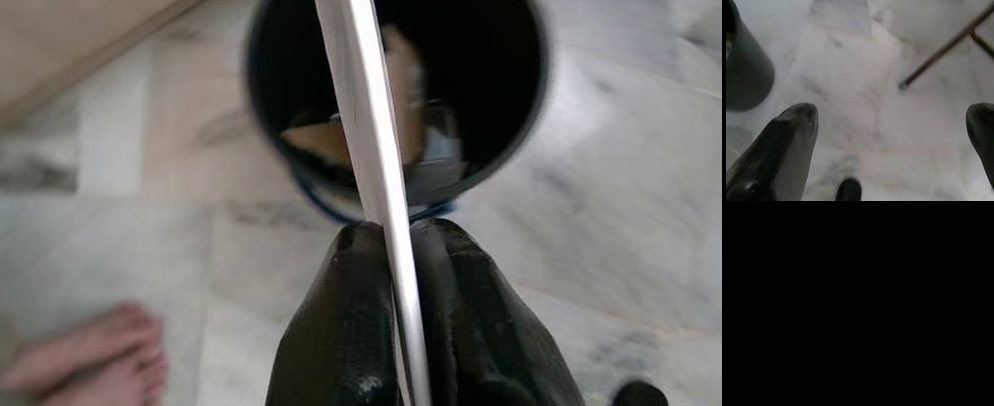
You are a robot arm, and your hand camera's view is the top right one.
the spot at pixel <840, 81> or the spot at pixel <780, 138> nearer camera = spot at pixel <780, 138>
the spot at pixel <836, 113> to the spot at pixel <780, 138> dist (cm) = 63.1
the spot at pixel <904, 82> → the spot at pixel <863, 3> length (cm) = 29.3
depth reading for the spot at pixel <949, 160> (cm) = 66.9
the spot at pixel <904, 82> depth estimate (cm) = 70.4
